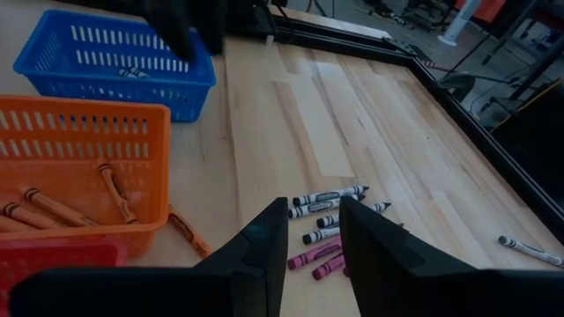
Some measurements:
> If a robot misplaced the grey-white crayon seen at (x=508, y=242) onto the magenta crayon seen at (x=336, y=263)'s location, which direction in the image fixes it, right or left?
Right.
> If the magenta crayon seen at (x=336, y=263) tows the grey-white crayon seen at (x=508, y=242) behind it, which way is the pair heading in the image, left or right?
Left.
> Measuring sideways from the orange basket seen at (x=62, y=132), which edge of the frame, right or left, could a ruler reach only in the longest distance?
Right.
